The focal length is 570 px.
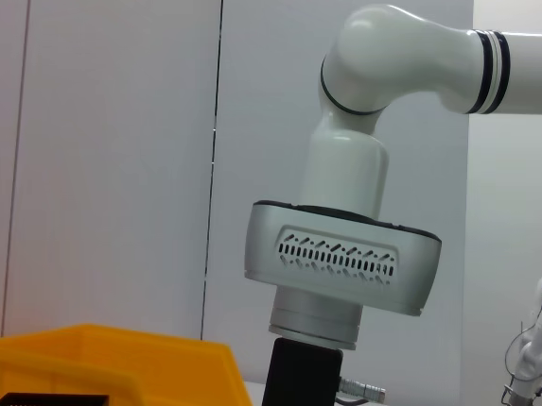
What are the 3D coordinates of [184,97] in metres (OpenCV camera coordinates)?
(-0.129, -0.159, 0.867)

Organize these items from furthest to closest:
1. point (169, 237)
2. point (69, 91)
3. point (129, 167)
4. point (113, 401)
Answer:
1. point (169, 237)
2. point (129, 167)
3. point (69, 91)
4. point (113, 401)

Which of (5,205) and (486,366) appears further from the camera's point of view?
(486,366)

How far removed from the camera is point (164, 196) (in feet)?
2.710

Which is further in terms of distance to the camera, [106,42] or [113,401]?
[106,42]

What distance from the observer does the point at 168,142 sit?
83.2 cm

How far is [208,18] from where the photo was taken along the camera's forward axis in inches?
36.31

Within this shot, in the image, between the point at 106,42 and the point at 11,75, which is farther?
the point at 106,42

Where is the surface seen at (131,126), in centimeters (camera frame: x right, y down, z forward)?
(-18.0, -10.0, 75.0)

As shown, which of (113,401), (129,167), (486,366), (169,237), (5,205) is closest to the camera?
(113,401)

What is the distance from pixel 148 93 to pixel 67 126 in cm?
16.3

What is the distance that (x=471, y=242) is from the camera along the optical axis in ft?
8.002

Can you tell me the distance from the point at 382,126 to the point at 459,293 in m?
0.266

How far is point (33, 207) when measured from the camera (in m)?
0.603

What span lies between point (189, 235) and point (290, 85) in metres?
0.285

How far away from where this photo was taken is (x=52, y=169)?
2.051 feet

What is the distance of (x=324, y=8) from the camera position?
897mm

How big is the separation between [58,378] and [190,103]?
0.506m

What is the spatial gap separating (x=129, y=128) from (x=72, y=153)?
109 mm

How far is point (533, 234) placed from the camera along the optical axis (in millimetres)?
2372

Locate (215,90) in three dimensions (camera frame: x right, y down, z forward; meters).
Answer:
(-0.092, -0.187, 0.950)

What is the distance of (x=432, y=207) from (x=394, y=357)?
0.739 ft

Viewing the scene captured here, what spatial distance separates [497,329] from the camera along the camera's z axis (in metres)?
2.389
